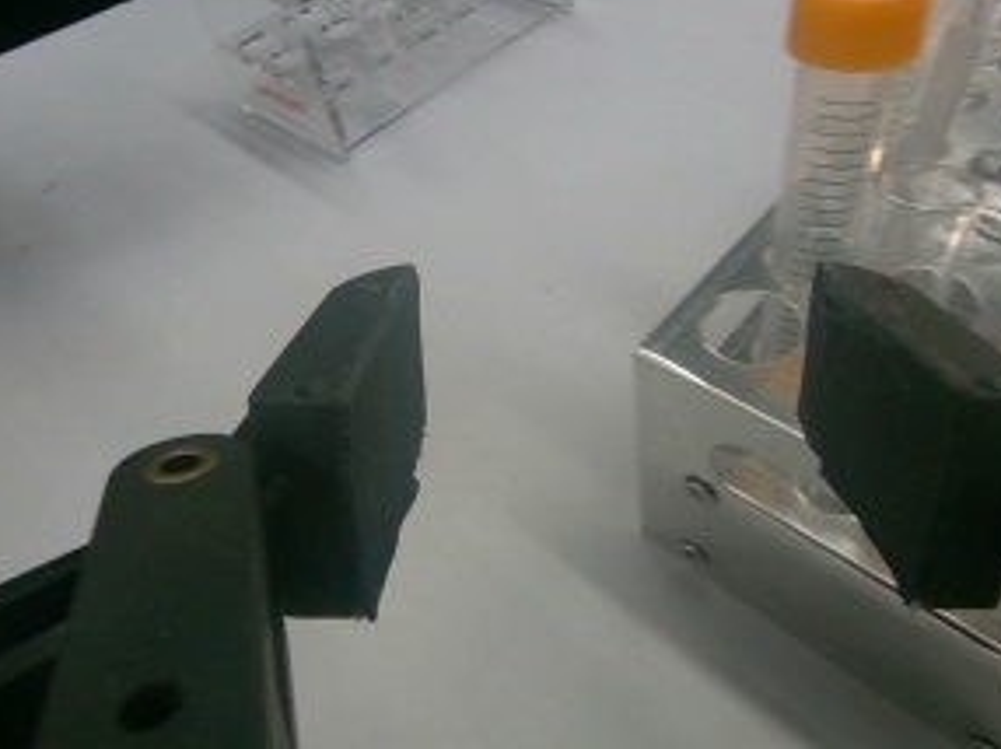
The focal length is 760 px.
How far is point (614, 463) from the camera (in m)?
0.21
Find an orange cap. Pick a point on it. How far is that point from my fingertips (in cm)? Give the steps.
Where the fingertips would meet: pixel (619, 373), depth ≈ 11.2 cm
Orange cap: pixel (862, 5), depth ≈ 11.3 cm
Ahead = object depth − fingertip depth = 11.3 − 11.2 = 0.1 cm
Right of the fingertips ≈ 3.6 cm
Down from the fingertips ≈ -5.5 cm
Distance = √(ahead² + right² + down²) = √(0.1² + 3.6² + (-5.5)²) = 6.6 cm
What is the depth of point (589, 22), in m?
0.38
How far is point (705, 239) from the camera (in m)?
0.27
